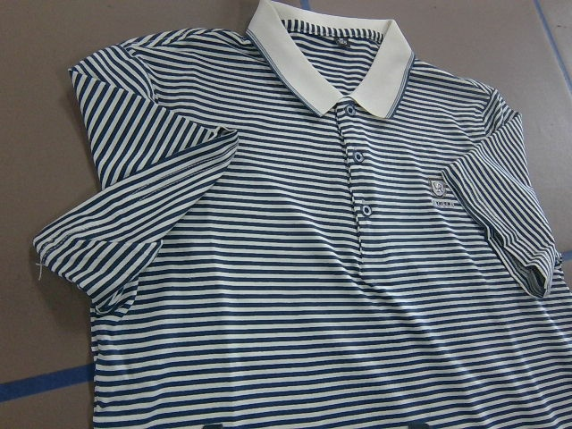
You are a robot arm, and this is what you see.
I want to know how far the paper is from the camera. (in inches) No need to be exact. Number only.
can't see any paper
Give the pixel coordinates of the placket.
(357,158)
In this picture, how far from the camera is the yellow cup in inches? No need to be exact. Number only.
not in this picture
